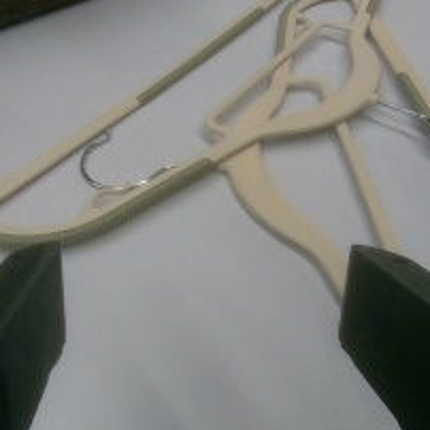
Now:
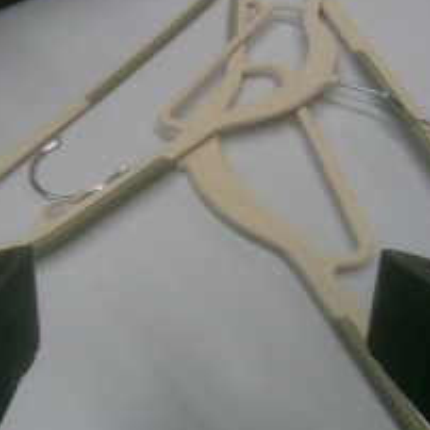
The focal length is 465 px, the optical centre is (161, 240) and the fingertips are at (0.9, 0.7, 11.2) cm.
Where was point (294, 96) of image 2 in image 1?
[335, 112]
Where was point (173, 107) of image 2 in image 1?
[218, 113]
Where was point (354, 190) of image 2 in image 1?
[386, 204]
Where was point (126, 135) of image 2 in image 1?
[172, 135]
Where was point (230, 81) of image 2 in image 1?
[275, 93]
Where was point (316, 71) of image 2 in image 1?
[358, 89]
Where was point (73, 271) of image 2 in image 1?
[114, 256]
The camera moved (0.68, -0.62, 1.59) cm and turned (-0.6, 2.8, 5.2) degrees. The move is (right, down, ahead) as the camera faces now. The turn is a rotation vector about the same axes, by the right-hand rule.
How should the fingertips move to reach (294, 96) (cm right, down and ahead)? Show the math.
In image 1: (335, 112)
Lens distortion: small
Corrected for the turn = (335, 112) rotated by (0.6, -2.8, -5.2) degrees = (298, 95)
Parallax in x = 298 - 294 = 4 px, too small to triangulate
Depth ~ 25.7 cm
Right of the camera = (x - centre x) * depth / focal length = (294 - 161) * 25.7 / 465 = 7.4 cm
Down from the camera = (y - centre y) * depth / focal length = (96 - 240) * 25.7 / 465 = -8.0 cm
Offset = (right, down, depth) - fingertips = (7.4, -8.0, 25.7) - (0.9, 0.7, 11.2) = (6.5, -8.7, 14.5) cm
Would closing now pinch that exact spot? no
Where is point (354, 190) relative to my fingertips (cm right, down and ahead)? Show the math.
In image 1: (386, 204)
Lens distortion: small
Corrected for the turn = (386, 204) rotated by (0.6, -2.8, -5.2) degrees = (355, 181)
Parallax in y = 181 - 190 = -9 px, too small to triangulate
Depth ~ 22.3 cm
Right of the camera = (x - centre x) * depth / focal length = (354 - 161) * 22.3 / 465 = 9.3 cm
Down from the camera = (y - centre y) * depth / focal length = (190 - 240) * 22.3 / 465 = -2.4 cm
Offset = (right, down, depth) - fingertips = (9.3, -2.4, 22.3) - (0.9, 0.7, 11.2) = (8.4, -3.1, 11.1) cm
Would closing now pinch that exact spot? no
